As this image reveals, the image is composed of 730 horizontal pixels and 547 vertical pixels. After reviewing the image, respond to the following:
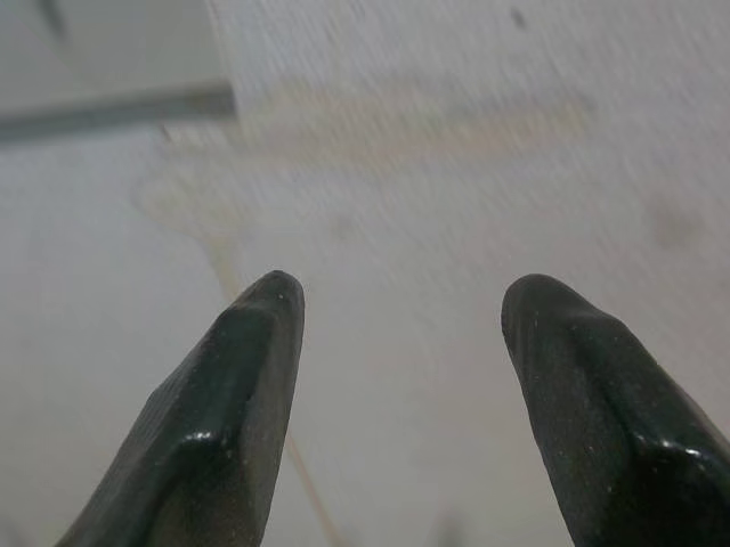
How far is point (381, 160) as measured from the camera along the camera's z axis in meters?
0.156

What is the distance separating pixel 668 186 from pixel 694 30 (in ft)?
0.137

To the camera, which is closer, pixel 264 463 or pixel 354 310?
pixel 264 463

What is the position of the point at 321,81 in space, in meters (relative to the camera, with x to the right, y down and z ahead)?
(-0.014, -0.060, 0.146)

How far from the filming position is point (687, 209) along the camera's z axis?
0.138 m

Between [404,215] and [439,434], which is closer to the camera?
[404,215]

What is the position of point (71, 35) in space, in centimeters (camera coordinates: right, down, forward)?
(-9.8, -7.8, 15.3)

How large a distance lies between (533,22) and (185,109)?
0.116m

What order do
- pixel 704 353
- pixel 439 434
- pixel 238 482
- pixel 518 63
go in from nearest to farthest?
1. pixel 238 482
2. pixel 518 63
3. pixel 704 353
4. pixel 439 434

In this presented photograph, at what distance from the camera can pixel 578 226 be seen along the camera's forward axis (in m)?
0.149

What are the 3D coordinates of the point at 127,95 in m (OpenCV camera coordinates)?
(-0.084, -0.062, 0.163)

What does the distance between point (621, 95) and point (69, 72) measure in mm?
180

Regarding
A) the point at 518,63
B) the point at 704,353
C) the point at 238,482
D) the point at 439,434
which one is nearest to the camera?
the point at 238,482

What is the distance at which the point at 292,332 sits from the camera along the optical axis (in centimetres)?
8.6

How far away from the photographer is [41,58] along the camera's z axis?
16.1cm

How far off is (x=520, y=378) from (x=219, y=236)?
13.7 centimetres

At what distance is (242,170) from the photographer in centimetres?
17.1

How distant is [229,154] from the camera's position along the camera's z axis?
0.553 feet

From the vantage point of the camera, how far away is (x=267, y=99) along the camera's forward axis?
15.4cm

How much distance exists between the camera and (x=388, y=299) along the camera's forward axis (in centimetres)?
18.5

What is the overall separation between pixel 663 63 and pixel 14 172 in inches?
9.48

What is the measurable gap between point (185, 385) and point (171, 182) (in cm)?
13.8

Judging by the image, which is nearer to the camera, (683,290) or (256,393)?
(256,393)
